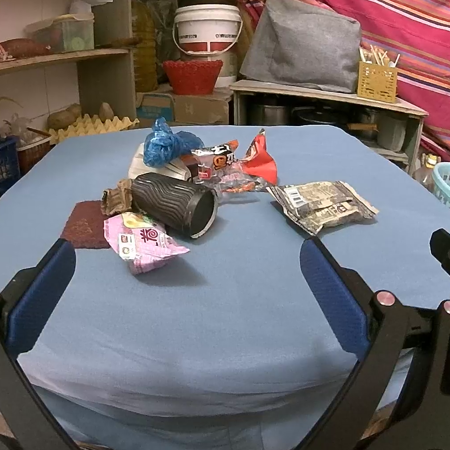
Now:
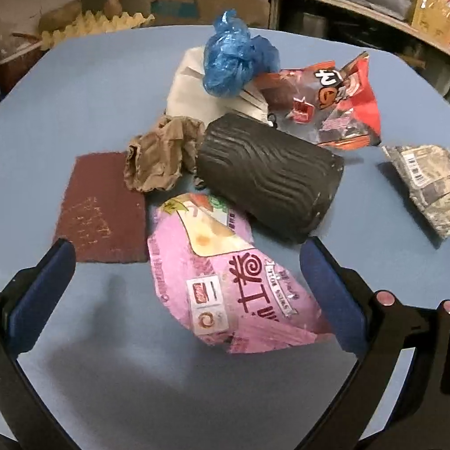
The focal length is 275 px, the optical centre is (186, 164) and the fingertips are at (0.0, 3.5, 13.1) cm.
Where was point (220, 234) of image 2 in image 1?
[139, 221]
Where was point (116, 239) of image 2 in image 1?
[94, 234]
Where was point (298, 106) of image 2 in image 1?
[201, 169]
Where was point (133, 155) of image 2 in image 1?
[105, 196]
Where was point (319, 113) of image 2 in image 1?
[215, 172]
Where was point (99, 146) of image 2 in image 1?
[90, 200]
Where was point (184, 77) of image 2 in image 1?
[138, 159]
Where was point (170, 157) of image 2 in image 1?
[125, 198]
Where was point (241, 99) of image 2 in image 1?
[166, 168]
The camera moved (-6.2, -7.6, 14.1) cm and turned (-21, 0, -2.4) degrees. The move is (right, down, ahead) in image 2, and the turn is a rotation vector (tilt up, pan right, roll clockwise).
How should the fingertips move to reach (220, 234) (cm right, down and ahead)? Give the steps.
Match in image 1: (139, 221)
Lens distortion: small
Without the rotation = (139, 221) rotated by (21, 0, 2.4) degrees = (139, 117)
Disparity in y = 117 - 234 = -117 px
Pixels from centre = 117 - 164 = -47 px
Depth = (focal length · move down - pixels from centre · move ahead) / disparity = (275 · (-7.6) - (-47) · 14.1) / (-117) = (-2090 - (-662.7)) / (-117) = -1427.3 / (-117) = 12.2 cm
Right of the camera = (x - centre x) · depth / focal length = (220 - 186) · 12.2 / 275 = 1.5 cm
Down from the camera = (y - centre y) · depth / focal length = (234 - 164) · 12.2 / 275 = 3.1 cm
From the fingertips = (right, down, depth) - fingertips = (1.5, 3.1, 12.2) - (0.0, 3.5, 13.1) = (1.5, -0.4, -0.9) cm
Between the fingers? yes
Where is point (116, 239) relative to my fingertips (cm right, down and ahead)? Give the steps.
Match in image 1: (94, 234)
Lens distortion: small
Without the rotation = (94, 234) rotated by (21, 0, 2.4) degrees = (95, 128)
Disparity in y = 128 - 239 = -111 px
Pixels from centre = 128 - 164 = -36 px
Depth = (focal length · move down - pixels from centre · move ahead) / disparity = (275 · (-7.6) - (-36) · 14.1) / (-111) = (-2090 - (-507.6)) / (-111) = -1582.4 / (-111) = 14.3 cm
Right of the camera ≈ -3.8 cm
Down from the camera ≈ 4.1 cm
From the fingertips = (right, down, depth) - fingertips = (-3.8, 4.1, 14.3) - (0.0, 3.5, 13.1) = (-3.8, 0.6, 1.2) cm
Between the fingers? maybe
